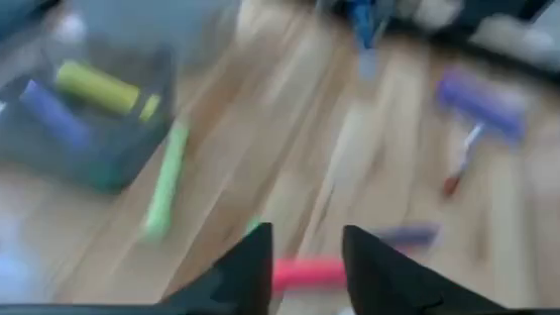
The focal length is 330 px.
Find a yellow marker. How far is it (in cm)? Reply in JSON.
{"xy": [82, 80], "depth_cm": 34.0}
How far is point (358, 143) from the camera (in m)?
0.381
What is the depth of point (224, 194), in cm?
31.3
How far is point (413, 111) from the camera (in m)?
0.433
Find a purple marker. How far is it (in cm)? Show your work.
Location: (47, 109)
Edges: (46, 125), (64, 106)
Apparent span = sqrt((64 - 46)^2 + (125 - 106)^2) = 26 px
Physical span ≈ 2.5 cm
Depth = focal length * physical span / apparent span = 330 * 2.5 / 26 = 31.7 cm
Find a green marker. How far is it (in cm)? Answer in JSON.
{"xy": [157, 215], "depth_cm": 27.3}
